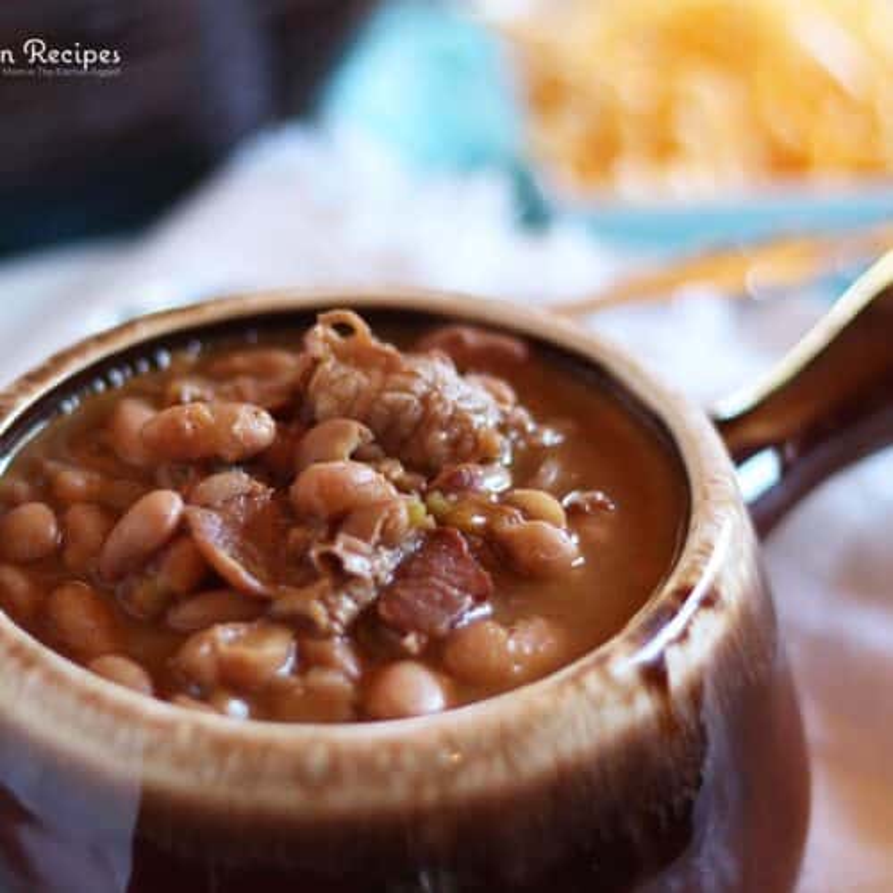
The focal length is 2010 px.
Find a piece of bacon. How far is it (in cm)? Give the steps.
Pixel: (434, 586)
Opposite edges: (393, 627), (470, 552)
Size in pixels = √((470 - 393)² + (627 - 552)²) = 107 px
Real size ≈ 1.3 cm
Distance from the camera = focal length × real size / size in pixels = 2010 × 1.3 / 107 = 24.4 cm
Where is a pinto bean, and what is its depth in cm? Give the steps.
Pixel: (209, 433)
Opposite edges: (141, 436), (275, 429)
Size in pixels = √((275 - 141)² + (436 - 429)²) = 134 px
Real size ≈ 1.7 cm
Distance from the camera = focal length × real size / size in pixels = 2010 × 1.7 / 134 = 25.5 cm
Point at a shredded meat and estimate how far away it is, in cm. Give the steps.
Pixel: (399, 397)
Opposite edges: (306, 349), (506, 449)
Size in pixels = √((506 - 306)² + (449 - 349)²) = 224 px
Real size ≈ 3.0 cm
Distance from the camera = focal length × real size / size in pixels = 2010 × 3.0 / 224 = 26.9 cm
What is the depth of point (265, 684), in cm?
23.2
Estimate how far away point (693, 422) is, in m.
0.272
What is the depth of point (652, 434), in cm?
27.6
